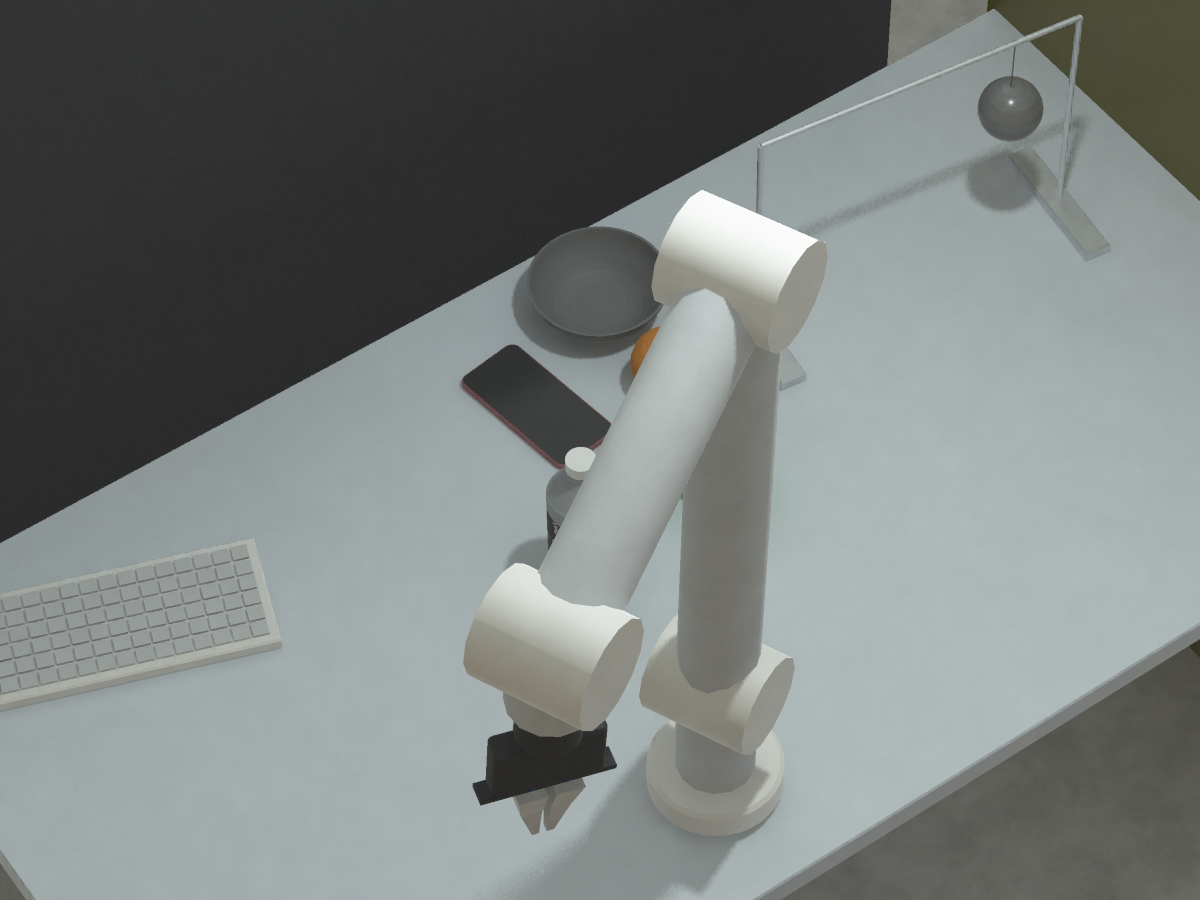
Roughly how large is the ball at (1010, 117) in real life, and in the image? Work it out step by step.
True span ≈ 6.5 cm
Edge pixels: (1010, 76), (1010, 141)
Apparent span = 141 − 76 = 65 px
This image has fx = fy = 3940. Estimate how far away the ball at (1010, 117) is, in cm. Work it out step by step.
Depth = focal length × true span ÷ apparent span = 3940 × 6.5 ÷ 65 = 394.0 cm
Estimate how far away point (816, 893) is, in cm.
448.9
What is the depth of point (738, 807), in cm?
368.0
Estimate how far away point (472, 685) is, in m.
3.811
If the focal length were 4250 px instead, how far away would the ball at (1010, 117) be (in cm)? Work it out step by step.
Depth = focal length × true span ÷ apparent span = 4250 × 6.5 ÷ 65 = 425.0 cm
